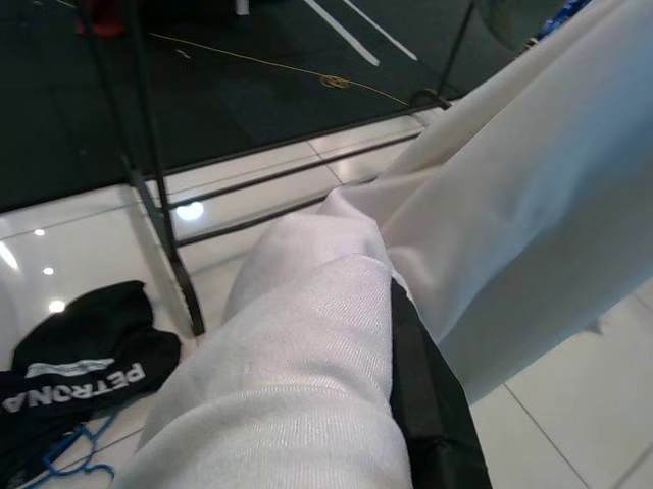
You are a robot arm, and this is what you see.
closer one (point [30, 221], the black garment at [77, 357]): The black garment at [77, 357]
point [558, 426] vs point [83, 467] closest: Point [83, 467]
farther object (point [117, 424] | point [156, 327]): Point [156, 327]
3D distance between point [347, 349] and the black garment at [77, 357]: 82.1 cm
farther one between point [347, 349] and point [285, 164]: Point [285, 164]
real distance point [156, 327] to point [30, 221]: 39.8 cm
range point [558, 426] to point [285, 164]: 92.7 cm
